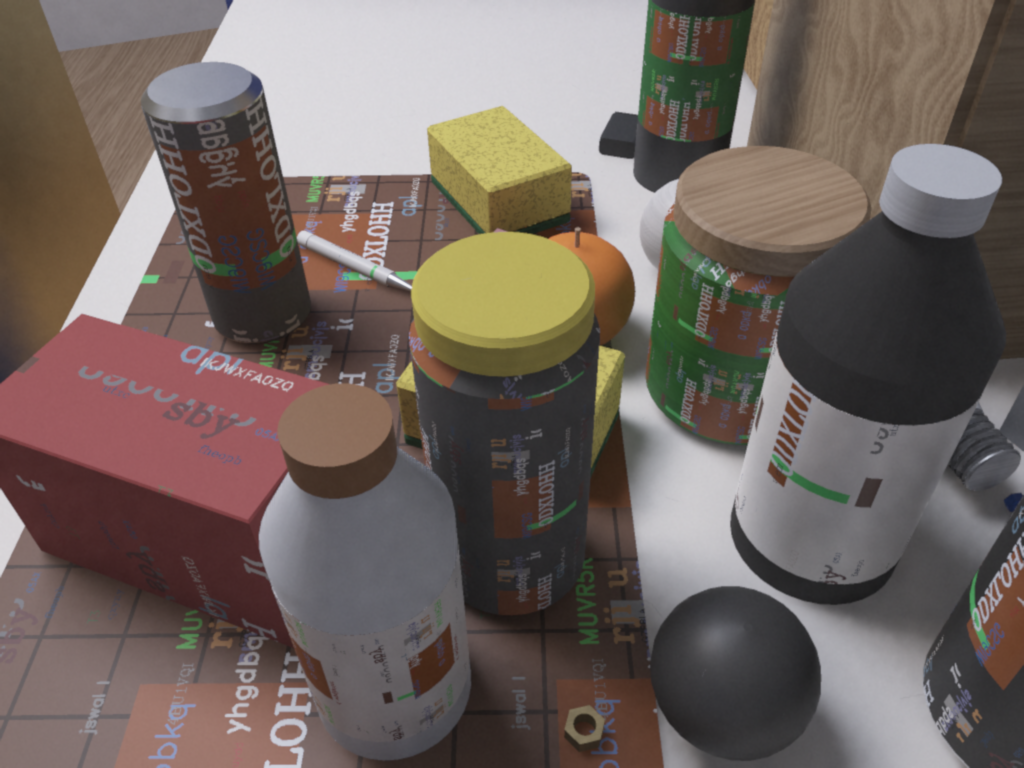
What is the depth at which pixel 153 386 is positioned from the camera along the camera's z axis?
1.096ft

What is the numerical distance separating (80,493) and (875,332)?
27.8 cm

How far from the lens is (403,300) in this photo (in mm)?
497

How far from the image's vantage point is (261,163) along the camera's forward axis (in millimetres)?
408

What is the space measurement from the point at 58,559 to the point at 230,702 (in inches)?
4.26

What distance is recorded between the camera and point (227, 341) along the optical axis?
1.557 ft

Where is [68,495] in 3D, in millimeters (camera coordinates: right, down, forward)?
(-163, 41, 329)

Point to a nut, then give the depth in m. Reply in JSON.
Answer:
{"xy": [587, 717], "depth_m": 0.320}

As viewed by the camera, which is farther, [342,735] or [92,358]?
[92,358]

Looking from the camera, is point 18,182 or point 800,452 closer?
point 800,452

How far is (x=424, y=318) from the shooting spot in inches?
10.32

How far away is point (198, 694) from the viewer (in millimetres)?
333

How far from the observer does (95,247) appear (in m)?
0.94

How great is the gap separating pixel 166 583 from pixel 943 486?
1.094 ft

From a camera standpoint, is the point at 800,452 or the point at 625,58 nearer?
the point at 800,452

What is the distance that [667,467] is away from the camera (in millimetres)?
410

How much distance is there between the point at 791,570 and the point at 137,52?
296.5 cm

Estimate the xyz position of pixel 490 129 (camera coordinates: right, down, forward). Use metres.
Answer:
(-0.013, -0.157, 0.551)
